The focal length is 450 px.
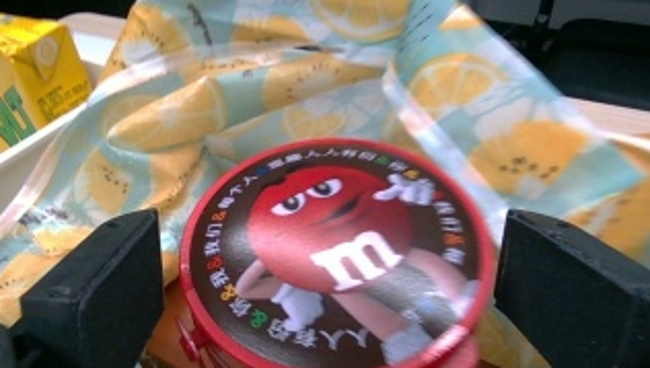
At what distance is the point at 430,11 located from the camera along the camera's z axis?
0.15 meters

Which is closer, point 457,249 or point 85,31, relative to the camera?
point 457,249

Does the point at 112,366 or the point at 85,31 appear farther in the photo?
the point at 85,31

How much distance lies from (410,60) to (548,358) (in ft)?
0.34

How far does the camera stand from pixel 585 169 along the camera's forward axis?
0.13 m

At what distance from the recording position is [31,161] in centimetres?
21.1

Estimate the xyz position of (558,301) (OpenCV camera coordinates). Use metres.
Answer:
(0.040, 0.020, 0.079)

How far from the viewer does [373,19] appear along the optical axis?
172mm

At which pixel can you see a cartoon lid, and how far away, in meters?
(338, 268), 0.088 meters

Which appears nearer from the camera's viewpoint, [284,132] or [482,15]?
[284,132]

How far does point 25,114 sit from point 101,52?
0.940 feet

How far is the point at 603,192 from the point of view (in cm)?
12.3

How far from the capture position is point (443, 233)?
101 mm

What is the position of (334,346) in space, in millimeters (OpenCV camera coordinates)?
(2, 31, 85)

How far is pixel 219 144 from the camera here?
20.0 centimetres

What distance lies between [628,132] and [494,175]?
0.30 meters

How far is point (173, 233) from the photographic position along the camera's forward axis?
173 mm
